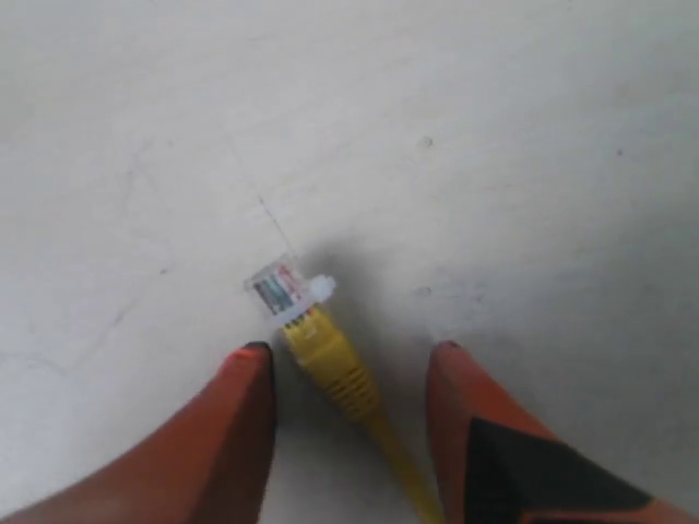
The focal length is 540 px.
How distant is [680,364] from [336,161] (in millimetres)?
103

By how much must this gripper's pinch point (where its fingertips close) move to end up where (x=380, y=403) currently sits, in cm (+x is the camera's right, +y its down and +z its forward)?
(0.6, 0.8, 1.1)

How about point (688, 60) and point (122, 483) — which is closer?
point (122, 483)

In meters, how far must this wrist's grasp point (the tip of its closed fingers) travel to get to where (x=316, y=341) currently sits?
0.016

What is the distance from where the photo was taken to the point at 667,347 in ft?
0.462

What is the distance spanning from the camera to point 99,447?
0.404 feet

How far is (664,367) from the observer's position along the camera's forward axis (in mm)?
140

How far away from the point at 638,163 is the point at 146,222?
0.421 ft

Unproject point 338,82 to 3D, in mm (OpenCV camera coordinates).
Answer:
(-2, -40, 138)

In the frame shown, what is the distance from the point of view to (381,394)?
13.1 centimetres

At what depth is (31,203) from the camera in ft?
0.415

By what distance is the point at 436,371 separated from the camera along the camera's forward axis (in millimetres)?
109

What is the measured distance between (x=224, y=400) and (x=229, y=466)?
1.2 centimetres

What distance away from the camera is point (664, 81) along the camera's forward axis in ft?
0.491

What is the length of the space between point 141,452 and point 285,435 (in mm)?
55

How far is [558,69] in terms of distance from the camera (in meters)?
0.146

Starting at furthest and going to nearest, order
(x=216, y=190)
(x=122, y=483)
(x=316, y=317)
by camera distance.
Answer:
(x=216, y=190), (x=316, y=317), (x=122, y=483)

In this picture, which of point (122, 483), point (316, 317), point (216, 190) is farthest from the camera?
point (216, 190)

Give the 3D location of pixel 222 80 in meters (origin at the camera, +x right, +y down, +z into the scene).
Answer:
(-0.031, -0.039, 0.135)

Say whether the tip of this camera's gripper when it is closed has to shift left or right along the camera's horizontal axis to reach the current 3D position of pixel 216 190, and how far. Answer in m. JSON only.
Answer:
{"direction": "left", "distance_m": 0.034}

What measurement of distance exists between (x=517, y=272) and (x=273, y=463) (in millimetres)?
76

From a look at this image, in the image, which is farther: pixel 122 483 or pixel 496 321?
pixel 496 321

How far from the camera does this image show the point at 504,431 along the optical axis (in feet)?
0.267

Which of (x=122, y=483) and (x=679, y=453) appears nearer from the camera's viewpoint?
(x=122, y=483)

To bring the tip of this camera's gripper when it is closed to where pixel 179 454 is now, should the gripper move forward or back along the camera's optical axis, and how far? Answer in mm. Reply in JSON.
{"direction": "back", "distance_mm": 45}

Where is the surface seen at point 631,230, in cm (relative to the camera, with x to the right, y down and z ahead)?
(7.5, -0.2, 14.3)

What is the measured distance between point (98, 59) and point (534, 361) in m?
0.131
